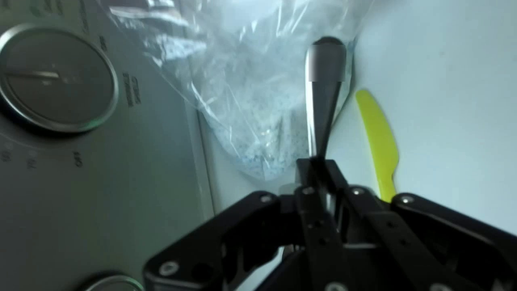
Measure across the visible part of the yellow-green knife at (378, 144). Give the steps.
Actual size ≈ 2.3 cm
Edges: (369, 147), (395, 140)
Apparent size = √((395 - 369)² + (147 - 140)²) = 27 px
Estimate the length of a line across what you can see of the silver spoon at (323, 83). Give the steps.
Actual size ≈ 6.8 cm
Edges: (314, 156), (329, 37)
Apparent size = √((329 - 314)² + (156 - 37)²) = 120 px
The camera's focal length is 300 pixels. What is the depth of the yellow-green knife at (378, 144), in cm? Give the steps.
Depth = focal length × actual size / apparent size = 300 × 2.3 / 27 = 25.6 cm
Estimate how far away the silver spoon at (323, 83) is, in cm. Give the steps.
Depth = focal length × actual size / apparent size = 300 × 6.8 / 120 = 17.0 cm
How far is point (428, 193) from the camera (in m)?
0.26
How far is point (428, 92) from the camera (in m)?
0.26
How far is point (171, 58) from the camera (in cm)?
25.1
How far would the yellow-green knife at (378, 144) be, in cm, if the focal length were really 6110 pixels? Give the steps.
Depth = focal length × actual size / apparent size = 6110 × 2.3 / 27 = 520.5 cm
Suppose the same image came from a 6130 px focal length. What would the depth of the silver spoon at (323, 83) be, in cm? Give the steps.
Depth = focal length × actual size / apparent size = 6130 × 6.8 / 120 = 347.4 cm
